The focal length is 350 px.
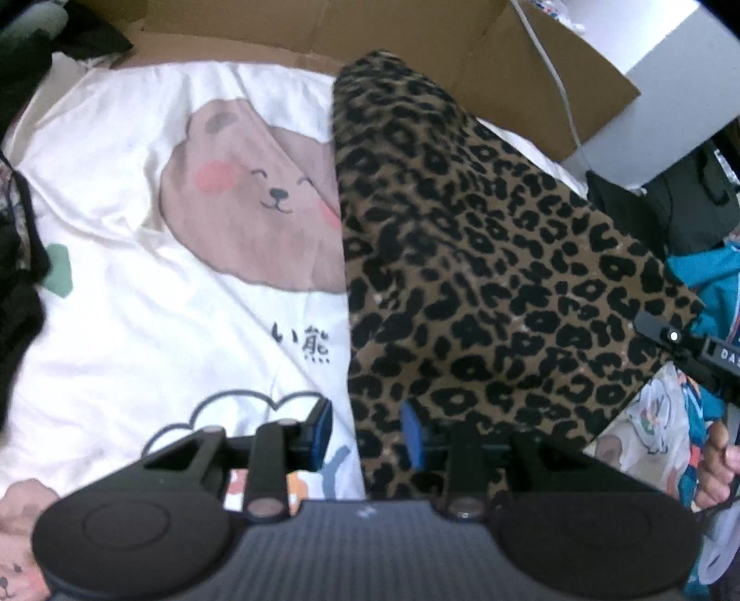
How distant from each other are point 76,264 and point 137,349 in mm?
85

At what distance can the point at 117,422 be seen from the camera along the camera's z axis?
17.5cm

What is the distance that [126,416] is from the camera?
179 mm

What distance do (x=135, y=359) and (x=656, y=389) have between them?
1.995ft

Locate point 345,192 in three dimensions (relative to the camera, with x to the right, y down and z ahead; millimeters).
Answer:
(-19, -104, 257)

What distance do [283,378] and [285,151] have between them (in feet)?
0.641

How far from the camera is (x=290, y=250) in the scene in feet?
0.821

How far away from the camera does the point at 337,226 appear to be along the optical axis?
0.269 m

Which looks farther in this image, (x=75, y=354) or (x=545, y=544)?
(x=75, y=354)

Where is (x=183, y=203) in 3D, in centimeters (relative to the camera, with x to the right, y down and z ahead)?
(-14.1, -9.2, 22.2)

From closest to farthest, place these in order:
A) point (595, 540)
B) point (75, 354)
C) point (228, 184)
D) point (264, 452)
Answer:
point (595, 540) < point (264, 452) < point (75, 354) < point (228, 184)

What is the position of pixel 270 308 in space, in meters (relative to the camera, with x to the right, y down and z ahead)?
(-0.069, -0.012, 0.234)

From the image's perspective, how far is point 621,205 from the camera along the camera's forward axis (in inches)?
16.21

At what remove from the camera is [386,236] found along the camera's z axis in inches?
9.62

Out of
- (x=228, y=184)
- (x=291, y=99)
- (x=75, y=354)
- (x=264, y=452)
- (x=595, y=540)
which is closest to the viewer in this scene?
(x=595, y=540)

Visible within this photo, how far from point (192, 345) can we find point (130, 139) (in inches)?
7.85

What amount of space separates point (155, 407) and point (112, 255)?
11.2cm

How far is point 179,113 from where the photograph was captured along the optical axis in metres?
0.241

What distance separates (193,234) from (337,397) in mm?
156

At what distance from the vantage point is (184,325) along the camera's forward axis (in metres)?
0.208

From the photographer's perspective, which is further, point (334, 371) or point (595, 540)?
point (334, 371)

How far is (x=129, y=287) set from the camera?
195 millimetres

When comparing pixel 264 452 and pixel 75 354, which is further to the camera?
pixel 75 354
